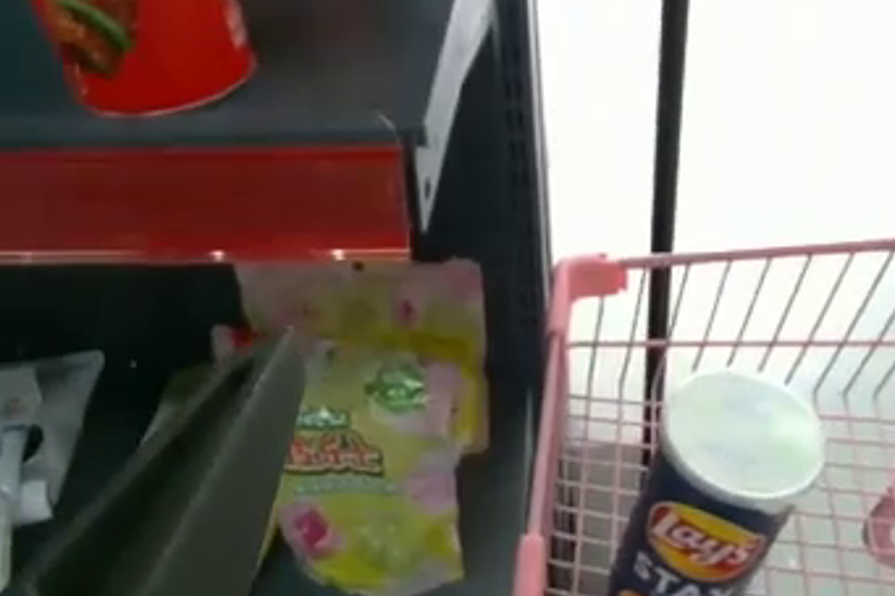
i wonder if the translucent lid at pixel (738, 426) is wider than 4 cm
Yep.

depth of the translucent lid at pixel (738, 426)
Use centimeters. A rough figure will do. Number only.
35

